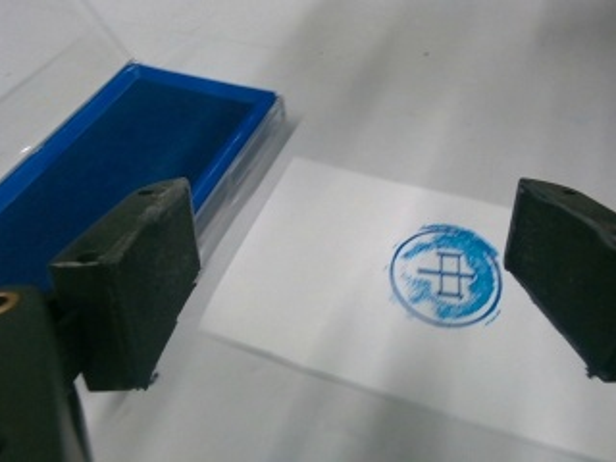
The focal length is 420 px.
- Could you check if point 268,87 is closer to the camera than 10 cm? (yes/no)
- no
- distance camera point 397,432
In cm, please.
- ~12.2 cm
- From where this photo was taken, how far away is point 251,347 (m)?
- ~0.142 m
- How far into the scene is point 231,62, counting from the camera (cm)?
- ~23.9 cm
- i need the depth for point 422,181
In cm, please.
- ~17.6 cm
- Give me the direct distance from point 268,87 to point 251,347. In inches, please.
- ~5.5 in
